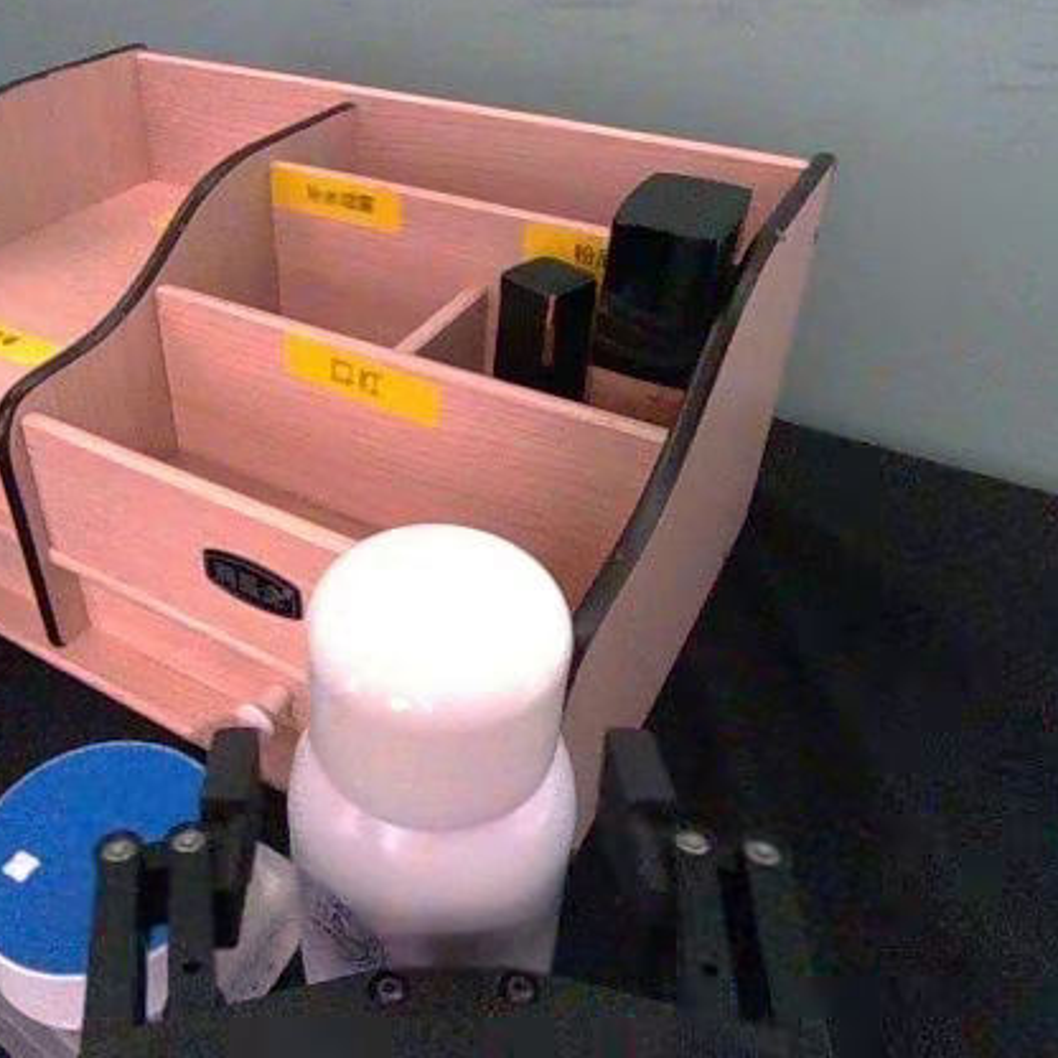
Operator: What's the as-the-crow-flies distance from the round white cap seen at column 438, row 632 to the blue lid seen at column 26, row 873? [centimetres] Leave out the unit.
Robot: 12.3
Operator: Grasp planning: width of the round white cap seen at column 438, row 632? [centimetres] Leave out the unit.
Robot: 3.2
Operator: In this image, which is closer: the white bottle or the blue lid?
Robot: white bottle
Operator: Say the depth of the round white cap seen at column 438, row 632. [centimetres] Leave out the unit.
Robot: 12.5
